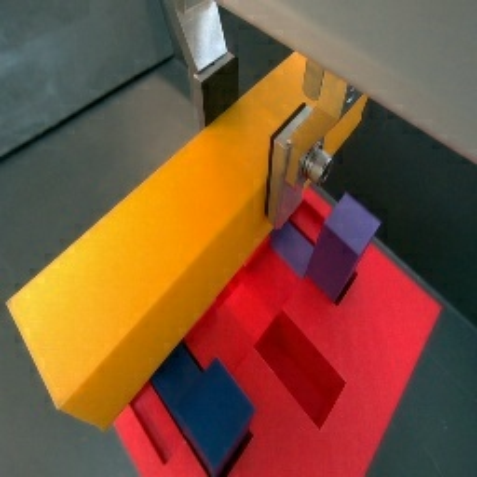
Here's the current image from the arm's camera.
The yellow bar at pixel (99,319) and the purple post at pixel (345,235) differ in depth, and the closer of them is the yellow bar.
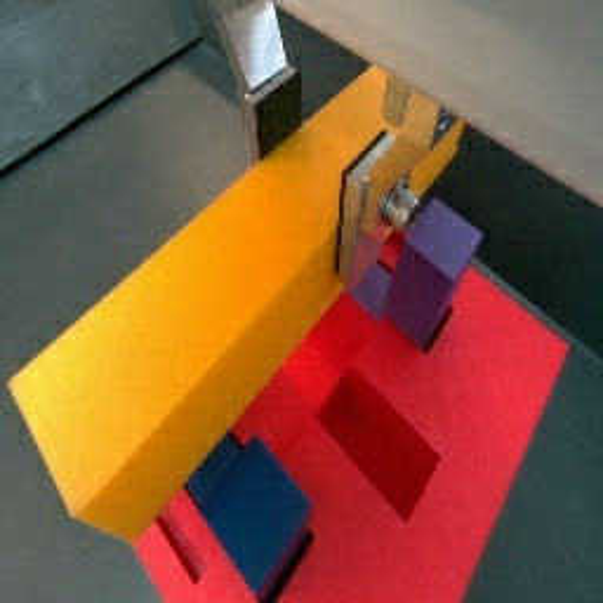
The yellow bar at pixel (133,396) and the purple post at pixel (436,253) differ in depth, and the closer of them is the yellow bar.
